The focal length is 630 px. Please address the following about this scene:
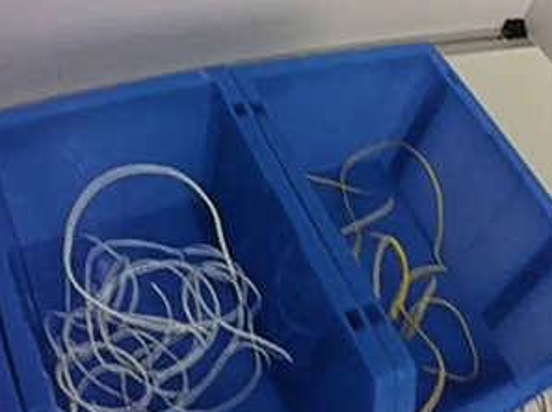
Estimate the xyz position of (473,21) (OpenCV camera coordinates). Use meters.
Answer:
(0.220, -0.213, 0.676)

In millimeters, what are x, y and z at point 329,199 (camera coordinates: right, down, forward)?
(39, -5, 463)

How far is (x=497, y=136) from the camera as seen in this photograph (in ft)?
1.25

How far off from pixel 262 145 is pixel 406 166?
0.17 m

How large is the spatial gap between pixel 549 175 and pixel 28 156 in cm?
43.2

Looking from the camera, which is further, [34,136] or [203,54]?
[203,54]

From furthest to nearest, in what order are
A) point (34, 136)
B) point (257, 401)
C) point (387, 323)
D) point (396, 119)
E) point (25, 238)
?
point (396, 119), point (25, 238), point (257, 401), point (34, 136), point (387, 323)

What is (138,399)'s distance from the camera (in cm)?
34.6

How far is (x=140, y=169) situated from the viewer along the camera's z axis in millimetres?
383

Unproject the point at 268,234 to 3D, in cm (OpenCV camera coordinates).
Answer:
(-0.4, 1.5, 33.4)

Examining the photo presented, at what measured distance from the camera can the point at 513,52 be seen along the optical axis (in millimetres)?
646

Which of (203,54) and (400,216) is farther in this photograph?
(203,54)

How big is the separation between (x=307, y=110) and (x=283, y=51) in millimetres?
193

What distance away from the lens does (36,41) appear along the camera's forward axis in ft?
1.49

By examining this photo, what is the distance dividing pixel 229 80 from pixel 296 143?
0.10 m

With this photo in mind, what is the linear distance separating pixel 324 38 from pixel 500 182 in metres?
0.28

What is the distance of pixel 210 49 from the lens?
1.798 feet

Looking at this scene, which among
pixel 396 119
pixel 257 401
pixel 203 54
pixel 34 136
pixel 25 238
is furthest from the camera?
pixel 203 54

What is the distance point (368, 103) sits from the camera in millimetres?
435

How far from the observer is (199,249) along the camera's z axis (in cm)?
39.8

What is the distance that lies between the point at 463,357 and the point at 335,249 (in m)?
0.16

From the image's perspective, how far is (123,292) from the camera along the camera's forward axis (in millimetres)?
384

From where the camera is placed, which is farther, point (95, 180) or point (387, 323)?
point (95, 180)
